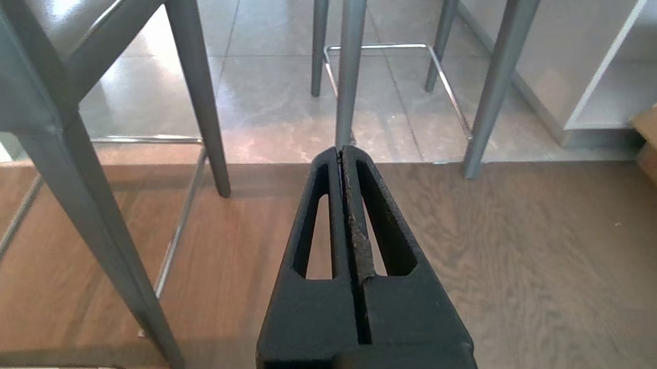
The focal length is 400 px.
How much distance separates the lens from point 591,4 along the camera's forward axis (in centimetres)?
94.7

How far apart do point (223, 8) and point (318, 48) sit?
2.704 ft

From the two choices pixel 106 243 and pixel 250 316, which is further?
pixel 250 316

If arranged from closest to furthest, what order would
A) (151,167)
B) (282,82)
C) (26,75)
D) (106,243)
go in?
(26,75), (106,243), (151,167), (282,82)

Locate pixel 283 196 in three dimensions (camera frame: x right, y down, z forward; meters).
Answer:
(-0.114, 0.029, 0.986)

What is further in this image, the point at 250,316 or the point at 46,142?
the point at 250,316

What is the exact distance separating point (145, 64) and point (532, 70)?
50.04 inches

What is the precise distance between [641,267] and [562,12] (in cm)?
64.7

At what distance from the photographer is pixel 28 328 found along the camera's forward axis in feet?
2.35

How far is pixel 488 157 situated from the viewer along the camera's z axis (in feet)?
3.67

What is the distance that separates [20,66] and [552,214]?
1.06 metres

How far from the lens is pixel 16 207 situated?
0.91m

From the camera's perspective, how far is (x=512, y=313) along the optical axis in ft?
2.65

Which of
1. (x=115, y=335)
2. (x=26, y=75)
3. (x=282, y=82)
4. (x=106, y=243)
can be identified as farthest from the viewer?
(x=282, y=82)

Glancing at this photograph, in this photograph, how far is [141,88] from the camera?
4.184 feet

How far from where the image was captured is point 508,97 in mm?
1329

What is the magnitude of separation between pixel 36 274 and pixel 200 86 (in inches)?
20.76

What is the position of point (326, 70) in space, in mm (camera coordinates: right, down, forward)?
(-9, -402, 1401)

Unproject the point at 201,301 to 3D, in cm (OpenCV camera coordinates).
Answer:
(-25.2, 23.2, 78.4)

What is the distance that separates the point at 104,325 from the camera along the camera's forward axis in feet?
2.40

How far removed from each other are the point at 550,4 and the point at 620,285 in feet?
2.41

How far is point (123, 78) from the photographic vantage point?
131.0 cm

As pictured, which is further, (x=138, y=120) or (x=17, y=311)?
(x=138, y=120)
